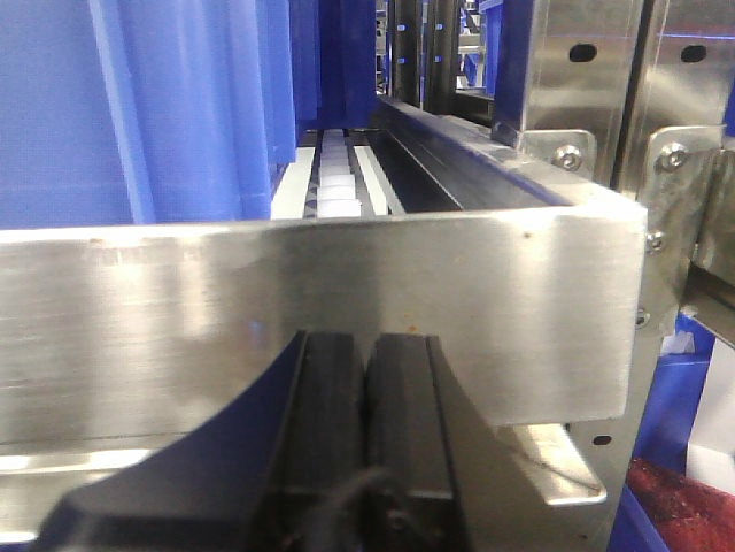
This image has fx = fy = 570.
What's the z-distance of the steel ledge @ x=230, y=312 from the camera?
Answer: 17.4 cm
